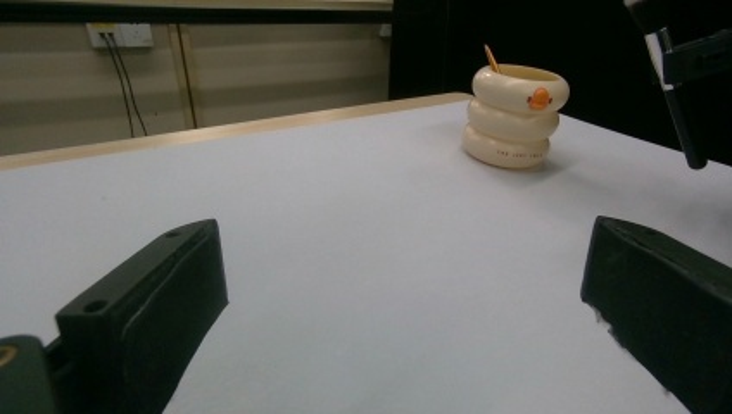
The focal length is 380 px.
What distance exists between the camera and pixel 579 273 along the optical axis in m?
0.28

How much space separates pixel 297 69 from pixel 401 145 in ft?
4.30

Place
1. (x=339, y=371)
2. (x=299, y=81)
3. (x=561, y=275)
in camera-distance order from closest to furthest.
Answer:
(x=339, y=371)
(x=561, y=275)
(x=299, y=81)

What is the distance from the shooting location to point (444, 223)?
0.32 metres

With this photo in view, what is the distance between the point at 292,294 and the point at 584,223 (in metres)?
0.27

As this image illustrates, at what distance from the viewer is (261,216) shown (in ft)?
1.03

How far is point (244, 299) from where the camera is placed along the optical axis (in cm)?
23.4

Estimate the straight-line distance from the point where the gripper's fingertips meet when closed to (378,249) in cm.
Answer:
17.5

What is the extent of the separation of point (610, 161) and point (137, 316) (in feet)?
1.78

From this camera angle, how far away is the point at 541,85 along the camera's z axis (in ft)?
1.23

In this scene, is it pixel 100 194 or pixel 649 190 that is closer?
pixel 100 194

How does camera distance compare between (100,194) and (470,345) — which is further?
(100,194)

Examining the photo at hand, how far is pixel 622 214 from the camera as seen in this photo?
35.9 centimetres

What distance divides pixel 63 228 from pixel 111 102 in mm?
1220

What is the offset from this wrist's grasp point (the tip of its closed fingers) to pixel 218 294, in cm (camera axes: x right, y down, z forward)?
(-4.3, 1.2, -3.0)

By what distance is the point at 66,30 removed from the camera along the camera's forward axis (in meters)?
1.11

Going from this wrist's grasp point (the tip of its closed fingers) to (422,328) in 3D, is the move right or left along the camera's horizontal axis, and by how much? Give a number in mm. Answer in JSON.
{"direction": "right", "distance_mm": 24}

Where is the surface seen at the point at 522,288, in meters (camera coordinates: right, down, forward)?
(0.109, 0.057, 0.260)

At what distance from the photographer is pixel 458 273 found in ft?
0.88

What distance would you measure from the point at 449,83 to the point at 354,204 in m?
1.37

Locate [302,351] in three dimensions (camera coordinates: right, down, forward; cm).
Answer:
(-3.5, 7.9, 20.6)

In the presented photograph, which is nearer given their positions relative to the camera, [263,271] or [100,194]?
[263,271]

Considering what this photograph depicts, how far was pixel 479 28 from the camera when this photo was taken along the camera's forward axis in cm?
133.1

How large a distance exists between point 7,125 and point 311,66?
106.1 centimetres

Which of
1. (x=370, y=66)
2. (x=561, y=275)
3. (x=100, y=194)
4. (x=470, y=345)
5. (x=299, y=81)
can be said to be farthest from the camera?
(x=370, y=66)

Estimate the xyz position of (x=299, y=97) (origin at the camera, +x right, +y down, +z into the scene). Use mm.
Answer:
(-300, -496, 1683)

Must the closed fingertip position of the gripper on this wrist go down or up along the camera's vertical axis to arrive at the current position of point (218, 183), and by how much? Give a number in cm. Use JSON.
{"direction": "up", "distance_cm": 3.0}
